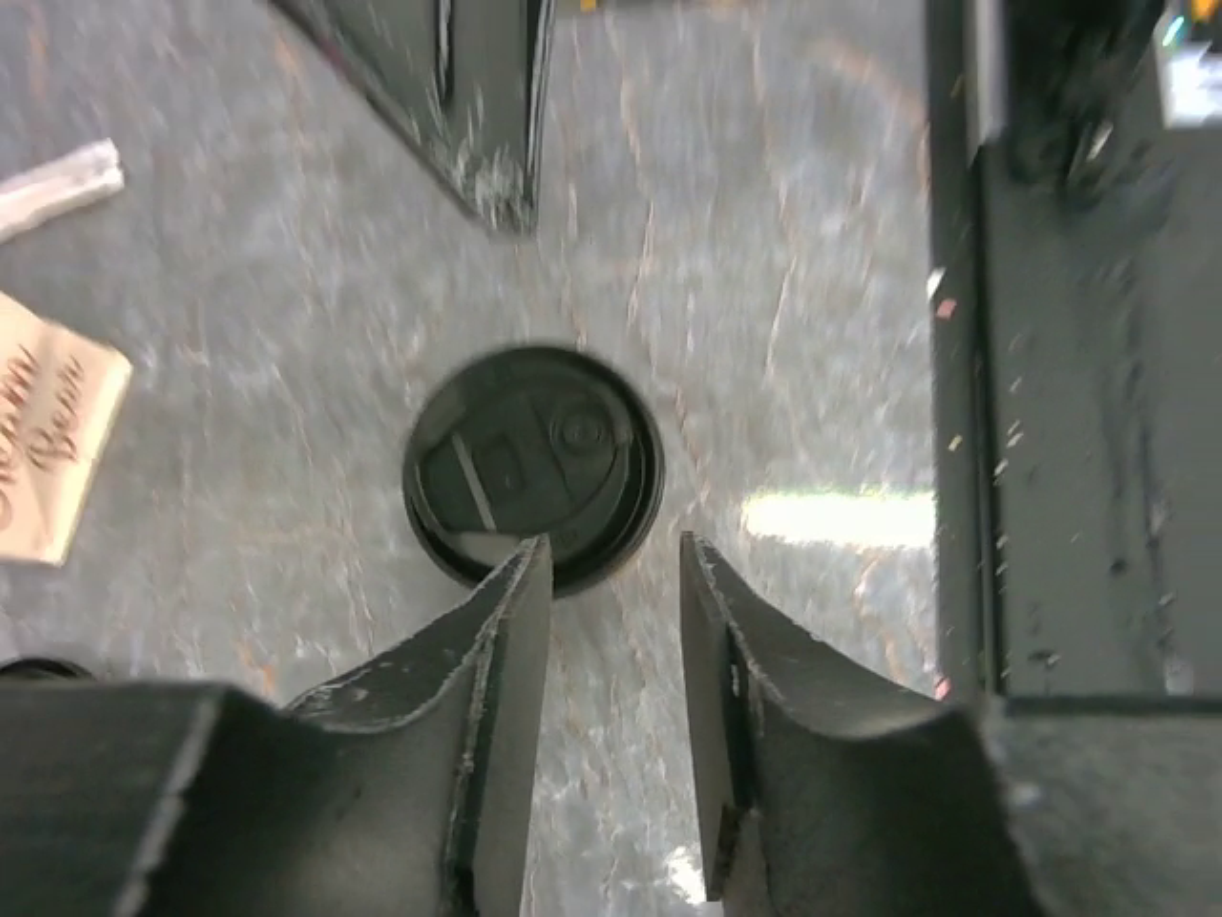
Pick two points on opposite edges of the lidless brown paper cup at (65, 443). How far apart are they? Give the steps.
Actual size ~ 11.4 cm
Edge pixels: (65, 329), (65, 556)
Apparent size = 556 - 329 = 227 px
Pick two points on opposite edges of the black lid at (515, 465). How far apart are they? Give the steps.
Actual size ~ 8.3 cm
Edge pixels: (407, 452), (661, 484)
Apparent size = sqrt((661 - 407)**2 + (484 - 452)**2) = 256 px
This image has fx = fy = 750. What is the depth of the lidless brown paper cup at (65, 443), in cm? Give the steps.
Distance = focal length * actual size / apparent size = 750 * 11.4 / 227 = 37.7 cm
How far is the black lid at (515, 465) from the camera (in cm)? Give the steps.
Distance = focal length * actual size / apparent size = 750 * 8.3 / 256 = 24.3 cm
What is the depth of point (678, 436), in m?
0.350
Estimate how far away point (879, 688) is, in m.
0.077
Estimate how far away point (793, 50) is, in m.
0.401
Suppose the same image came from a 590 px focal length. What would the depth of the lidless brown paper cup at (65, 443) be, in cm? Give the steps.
Distance = focal length * actual size / apparent size = 590 * 11.4 / 227 = 29.6 cm
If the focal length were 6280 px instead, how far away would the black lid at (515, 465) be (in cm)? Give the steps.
Distance = focal length * actual size / apparent size = 6280 * 8.3 / 256 = 203.6 cm
